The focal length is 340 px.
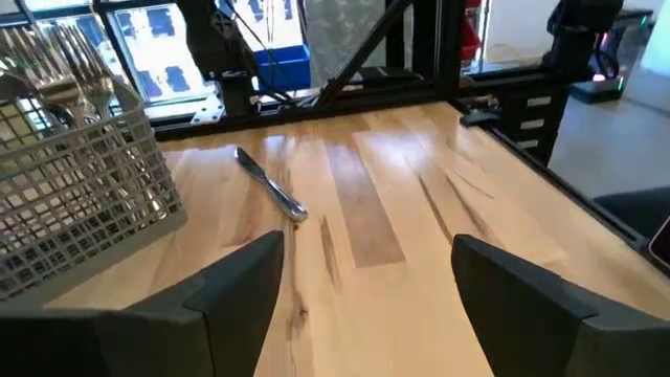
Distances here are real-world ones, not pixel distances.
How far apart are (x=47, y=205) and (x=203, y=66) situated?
1.096 feet

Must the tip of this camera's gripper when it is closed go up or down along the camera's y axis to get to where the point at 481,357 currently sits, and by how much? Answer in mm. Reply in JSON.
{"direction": "down", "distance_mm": 90}

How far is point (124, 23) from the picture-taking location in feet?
8.409

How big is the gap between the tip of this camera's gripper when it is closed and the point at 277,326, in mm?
178

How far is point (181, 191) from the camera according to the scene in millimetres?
439

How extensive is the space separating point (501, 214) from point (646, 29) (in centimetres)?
275.3

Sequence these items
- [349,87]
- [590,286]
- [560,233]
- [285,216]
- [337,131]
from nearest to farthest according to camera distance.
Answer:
[590,286], [560,233], [285,216], [337,131], [349,87]

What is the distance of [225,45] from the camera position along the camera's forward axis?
50.4 cm

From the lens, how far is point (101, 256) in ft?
1.056

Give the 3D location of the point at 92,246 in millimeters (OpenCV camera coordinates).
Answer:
(-229, 51, 314)

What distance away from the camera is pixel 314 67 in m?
2.078

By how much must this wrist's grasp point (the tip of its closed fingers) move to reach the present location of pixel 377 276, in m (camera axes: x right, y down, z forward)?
(0.023, 0.053, 0.176)

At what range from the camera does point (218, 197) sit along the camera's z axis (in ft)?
1.374

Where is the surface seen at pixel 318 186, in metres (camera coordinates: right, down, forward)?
(-0.024, -0.006, 0.414)

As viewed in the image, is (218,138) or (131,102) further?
(218,138)

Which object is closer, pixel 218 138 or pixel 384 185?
pixel 384 185

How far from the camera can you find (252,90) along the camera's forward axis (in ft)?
1.926

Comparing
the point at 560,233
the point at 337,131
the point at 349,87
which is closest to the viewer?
the point at 560,233

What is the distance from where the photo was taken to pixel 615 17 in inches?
22.22

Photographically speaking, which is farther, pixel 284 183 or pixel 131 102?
pixel 284 183

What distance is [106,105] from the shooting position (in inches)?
12.26

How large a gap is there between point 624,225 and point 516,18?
115.97 inches

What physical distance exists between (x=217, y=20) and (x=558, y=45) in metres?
0.585

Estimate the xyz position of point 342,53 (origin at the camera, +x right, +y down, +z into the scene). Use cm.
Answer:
(2.9, -83.2, 204.6)

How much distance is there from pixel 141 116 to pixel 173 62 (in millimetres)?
2870

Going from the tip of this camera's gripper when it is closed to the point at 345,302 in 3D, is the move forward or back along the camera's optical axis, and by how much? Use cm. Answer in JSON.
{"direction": "forward", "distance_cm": 15.9}

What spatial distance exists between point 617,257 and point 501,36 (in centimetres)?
295.5
